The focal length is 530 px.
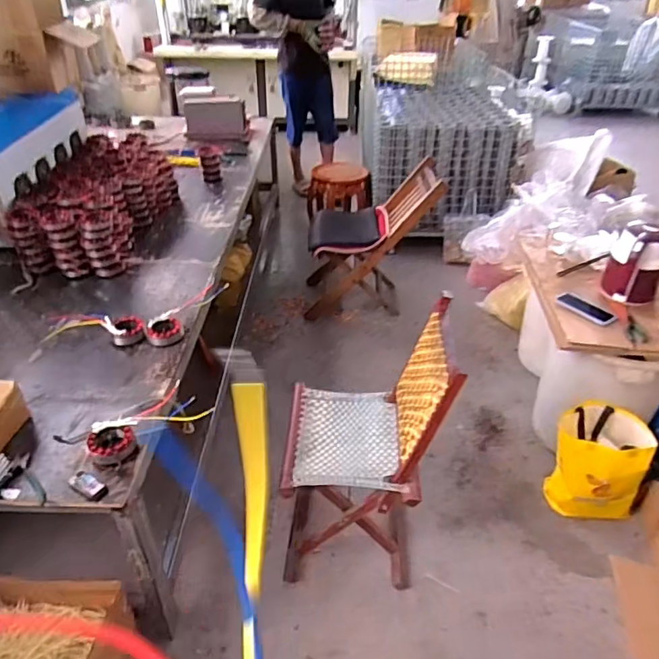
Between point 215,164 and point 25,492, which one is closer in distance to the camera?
point 25,492

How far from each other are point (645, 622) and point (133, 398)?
1.200 m

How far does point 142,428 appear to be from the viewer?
105.4 cm

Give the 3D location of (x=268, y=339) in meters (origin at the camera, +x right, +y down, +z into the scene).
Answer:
(-0.263, 0.042, 2.278)

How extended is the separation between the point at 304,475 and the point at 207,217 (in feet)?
3.780

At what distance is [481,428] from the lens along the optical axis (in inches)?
72.18

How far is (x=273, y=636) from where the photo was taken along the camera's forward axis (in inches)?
50.35

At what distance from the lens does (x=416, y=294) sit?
2903 millimetres

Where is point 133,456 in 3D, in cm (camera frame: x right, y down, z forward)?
(-38.2, 24.7, 102.8)

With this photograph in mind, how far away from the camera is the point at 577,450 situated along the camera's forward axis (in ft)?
4.804

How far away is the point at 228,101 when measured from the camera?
2.593 meters

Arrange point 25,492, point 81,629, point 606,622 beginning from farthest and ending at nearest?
1. point 606,622
2. point 81,629
3. point 25,492

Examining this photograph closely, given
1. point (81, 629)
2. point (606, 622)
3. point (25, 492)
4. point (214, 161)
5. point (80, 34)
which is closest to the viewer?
point (25, 492)

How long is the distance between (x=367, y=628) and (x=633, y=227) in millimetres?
1306

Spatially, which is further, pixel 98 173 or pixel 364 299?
pixel 364 299

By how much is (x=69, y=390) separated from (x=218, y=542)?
1.916 ft

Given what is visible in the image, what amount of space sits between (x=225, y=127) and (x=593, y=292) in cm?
189.3

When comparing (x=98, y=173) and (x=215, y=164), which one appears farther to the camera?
(x=215, y=164)

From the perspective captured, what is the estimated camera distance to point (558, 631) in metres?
1.270

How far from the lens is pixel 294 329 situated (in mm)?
2255

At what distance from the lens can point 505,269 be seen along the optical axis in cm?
236.4

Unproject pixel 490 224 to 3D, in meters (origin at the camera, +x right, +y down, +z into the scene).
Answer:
(0.687, -0.448, 2.255)

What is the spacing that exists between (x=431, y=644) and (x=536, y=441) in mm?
780
